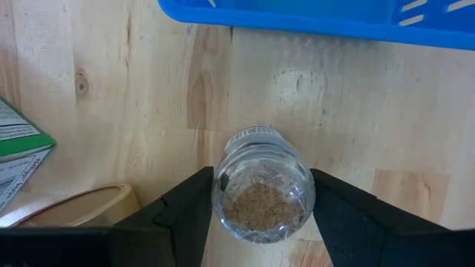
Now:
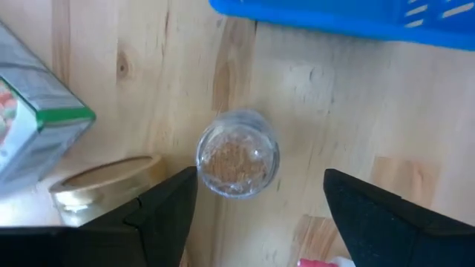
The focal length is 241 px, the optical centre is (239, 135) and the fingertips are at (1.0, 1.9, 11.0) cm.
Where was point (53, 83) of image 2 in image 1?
[3, 111]
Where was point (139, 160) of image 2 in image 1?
[108, 191]
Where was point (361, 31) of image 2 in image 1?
[353, 33]
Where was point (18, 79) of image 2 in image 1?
out of view
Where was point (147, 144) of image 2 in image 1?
[117, 172]
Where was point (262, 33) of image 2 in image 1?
[239, 39]
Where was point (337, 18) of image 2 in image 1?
[325, 19]
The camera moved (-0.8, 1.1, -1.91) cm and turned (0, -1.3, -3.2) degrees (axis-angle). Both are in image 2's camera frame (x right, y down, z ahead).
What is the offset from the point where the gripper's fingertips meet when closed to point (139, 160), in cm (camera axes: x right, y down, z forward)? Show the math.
In image 1: (108, 191)
Lens distortion: small
Corrected for the turn = (108, 191) rotated by (0, 1.3, 3.2) degrees = (112, 183)
Parallax in x = 112 - 139 = -27 px
Pixels from centre = 112 - 239 = -127 px
Depth = (focal length * move right - pixels from centre * move ahead) / parallax = (241 * (-0.8) - (-127) * (-1.91)) / (-27) = (-192.8 - 242.57) / (-27) = -435.37 / (-27) = 16.1 cm
Right of the camera = (x - centre x) * depth / focal length = (139 - 239) * 16.1 / 241 = -6.7 cm
Down from the camera = (y - centre y) * depth / focal length = (160 - 135) * 16.1 / 241 = 1.7 cm
From the fingertips = (right, down, depth) - fingertips = (-6.7, 1.7, 16.1) - (1.0, 1.9, 11.0) = (-7.7, -0.2, 5.1) cm
If I closed now, would that point be between the fingertips? no
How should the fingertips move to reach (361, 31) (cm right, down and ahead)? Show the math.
In image 1: (353, 33)
Lens distortion: small
Corrected for the turn = (353, 33) rotated by (0, 1.3, 3.2) degrees = (365, 39)
Parallax in y = 39 - 31 = 8 px, too small to triangulate
Estimated depth: about 9.1 cm
Right of the camera = (x - centre x) * depth / focal length = (361 - 239) * 9.1 / 241 = 4.6 cm
Down from the camera = (y - centre y) * depth / focal length = (31 - 135) * 9.1 / 241 = -3.9 cm
From the fingertips = (right, down, depth) - fingertips = (4.6, -3.9, 9.1) - (1.0, 1.9, 11.0) = (3.6, -5.8, -1.9) cm
If I closed now, would that point be between the fingertips? no
